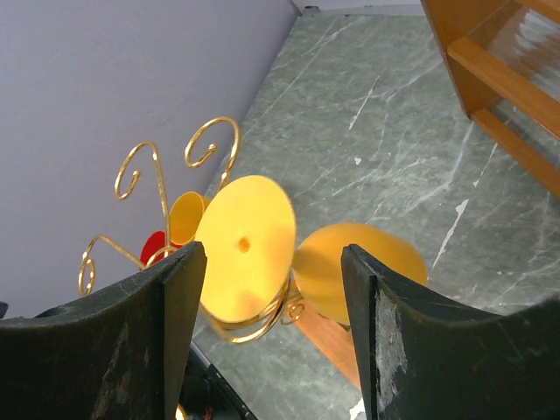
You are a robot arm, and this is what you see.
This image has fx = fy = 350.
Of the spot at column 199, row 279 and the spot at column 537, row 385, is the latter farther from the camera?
no

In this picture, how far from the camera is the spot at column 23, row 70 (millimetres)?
about 508 millimetres

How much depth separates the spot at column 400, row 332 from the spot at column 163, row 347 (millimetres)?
about 24 millimetres

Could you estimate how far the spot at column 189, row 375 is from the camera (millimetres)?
about 589 millimetres

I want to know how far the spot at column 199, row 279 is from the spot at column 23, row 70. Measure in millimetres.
about 563 millimetres

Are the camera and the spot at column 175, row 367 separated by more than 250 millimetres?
no

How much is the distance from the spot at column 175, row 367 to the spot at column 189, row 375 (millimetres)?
about 550 millimetres

